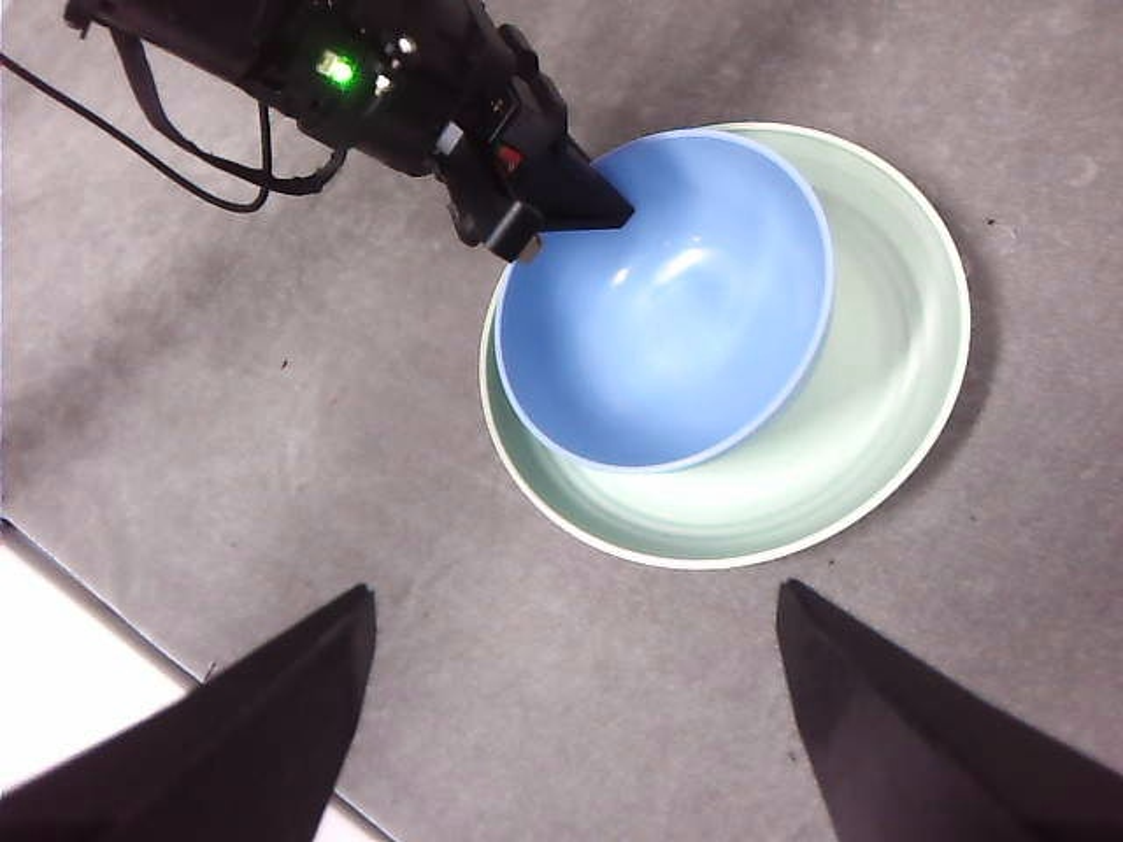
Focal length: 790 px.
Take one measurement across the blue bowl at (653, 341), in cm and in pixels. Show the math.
True span ≈ 14.0 cm
Edge pixels: (554, 449), (786, 165)
Apparent span = √((786 − 554)² + (449 − 165)²) = 367 px
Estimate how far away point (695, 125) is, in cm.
39.8
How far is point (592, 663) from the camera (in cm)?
32.3
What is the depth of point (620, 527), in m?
0.34
